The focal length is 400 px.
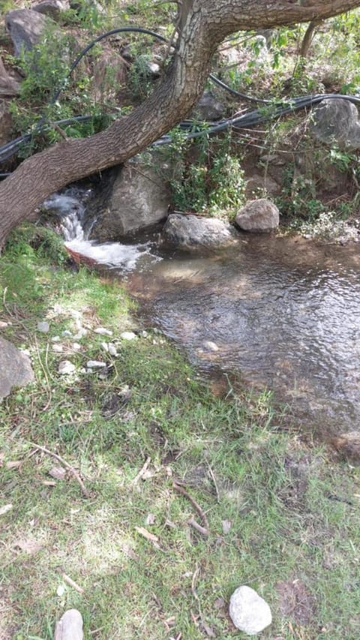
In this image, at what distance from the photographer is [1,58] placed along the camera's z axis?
548cm

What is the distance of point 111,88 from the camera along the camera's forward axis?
5590 mm

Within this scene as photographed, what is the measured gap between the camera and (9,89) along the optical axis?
5.19 m

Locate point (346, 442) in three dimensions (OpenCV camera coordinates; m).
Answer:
(1.06, 0.78, 2.57)

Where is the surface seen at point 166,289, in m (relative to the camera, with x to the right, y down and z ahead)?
(-0.14, -0.31, 4.15)

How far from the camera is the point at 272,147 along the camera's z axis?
17.7 feet

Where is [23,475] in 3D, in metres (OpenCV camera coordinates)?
(-0.80, 0.79, 2.06)

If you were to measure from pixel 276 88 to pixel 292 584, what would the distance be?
19.7 feet

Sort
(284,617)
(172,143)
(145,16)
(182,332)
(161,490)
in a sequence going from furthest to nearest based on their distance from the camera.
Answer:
(145,16) > (172,143) > (182,332) > (161,490) > (284,617)

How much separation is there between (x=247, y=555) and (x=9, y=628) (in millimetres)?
1036

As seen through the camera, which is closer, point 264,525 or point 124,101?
point 264,525

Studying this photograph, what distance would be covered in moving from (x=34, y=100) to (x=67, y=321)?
3611mm

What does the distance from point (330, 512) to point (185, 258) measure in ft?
10.6

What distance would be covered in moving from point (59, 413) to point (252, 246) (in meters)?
3.43

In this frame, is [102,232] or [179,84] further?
[102,232]

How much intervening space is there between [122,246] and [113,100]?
2.21 metres

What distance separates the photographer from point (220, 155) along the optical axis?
208 inches

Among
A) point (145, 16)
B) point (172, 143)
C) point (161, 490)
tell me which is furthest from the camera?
point (145, 16)

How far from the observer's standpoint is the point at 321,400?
2889mm

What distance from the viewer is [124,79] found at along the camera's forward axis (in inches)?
227

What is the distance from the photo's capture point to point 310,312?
388 centimetres

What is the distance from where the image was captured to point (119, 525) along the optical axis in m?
1.93
